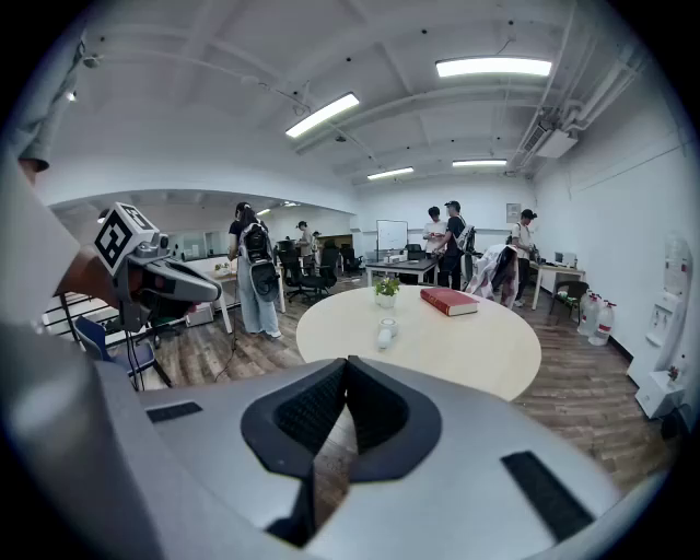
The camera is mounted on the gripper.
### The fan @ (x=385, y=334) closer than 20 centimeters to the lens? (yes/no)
no

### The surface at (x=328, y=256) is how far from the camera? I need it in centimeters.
305.4 centimeters

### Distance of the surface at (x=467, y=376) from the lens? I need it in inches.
12.5 inches

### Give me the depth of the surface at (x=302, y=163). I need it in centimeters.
384.6 centimeters

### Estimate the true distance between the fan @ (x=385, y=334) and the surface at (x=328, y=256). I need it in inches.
105.3 inches

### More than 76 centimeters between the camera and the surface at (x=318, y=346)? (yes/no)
no

